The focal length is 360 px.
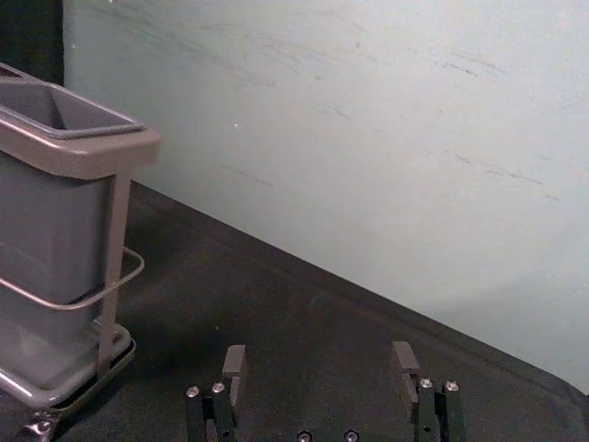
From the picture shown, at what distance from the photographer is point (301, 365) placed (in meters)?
0.293

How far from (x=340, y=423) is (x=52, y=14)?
90.7 cm

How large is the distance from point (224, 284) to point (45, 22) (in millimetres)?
750

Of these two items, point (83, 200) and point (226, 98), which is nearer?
point (83, 200)

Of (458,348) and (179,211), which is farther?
(179,211)

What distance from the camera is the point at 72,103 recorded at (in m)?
0.189

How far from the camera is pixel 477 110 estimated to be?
1.900ft

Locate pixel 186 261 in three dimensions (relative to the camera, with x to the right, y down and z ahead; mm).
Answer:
(-104, 38, 352)

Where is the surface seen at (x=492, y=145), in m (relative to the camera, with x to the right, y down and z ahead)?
(0.326, -0.124, 0.590)

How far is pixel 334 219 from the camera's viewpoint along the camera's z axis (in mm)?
735

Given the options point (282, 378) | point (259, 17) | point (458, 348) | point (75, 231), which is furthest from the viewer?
point (259, 17)

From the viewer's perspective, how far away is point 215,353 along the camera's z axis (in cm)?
27.8

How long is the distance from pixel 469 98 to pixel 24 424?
651mm

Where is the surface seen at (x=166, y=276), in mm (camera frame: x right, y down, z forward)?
(-116, 50, 327)

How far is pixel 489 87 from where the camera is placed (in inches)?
22.10

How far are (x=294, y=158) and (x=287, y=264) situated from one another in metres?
0.361

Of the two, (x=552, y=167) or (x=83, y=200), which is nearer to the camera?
(x=83, y=200)

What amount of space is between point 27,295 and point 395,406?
263 millimetres

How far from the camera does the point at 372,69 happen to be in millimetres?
610

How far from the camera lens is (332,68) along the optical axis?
0.628 metres

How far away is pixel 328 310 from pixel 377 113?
1.341ft

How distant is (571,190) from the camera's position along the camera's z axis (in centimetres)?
57.3

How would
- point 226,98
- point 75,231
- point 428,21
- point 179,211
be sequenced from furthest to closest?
point 226,98 > point 428,21 > point 179,211 > point 75,231
